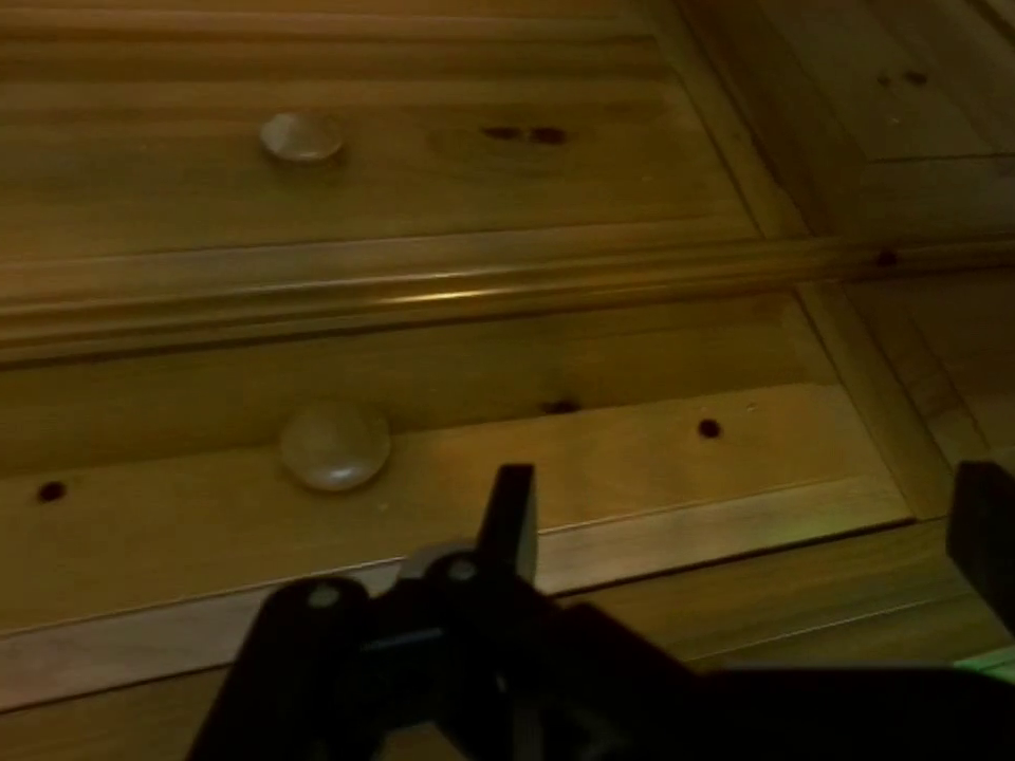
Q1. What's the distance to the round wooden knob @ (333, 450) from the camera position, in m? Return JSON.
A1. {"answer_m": 0.322}

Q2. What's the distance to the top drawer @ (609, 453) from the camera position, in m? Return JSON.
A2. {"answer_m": 0.365}

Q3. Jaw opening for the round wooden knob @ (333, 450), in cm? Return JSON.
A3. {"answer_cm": 4.5}

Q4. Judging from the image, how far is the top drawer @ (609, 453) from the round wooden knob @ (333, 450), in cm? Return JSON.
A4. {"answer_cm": 12.3}

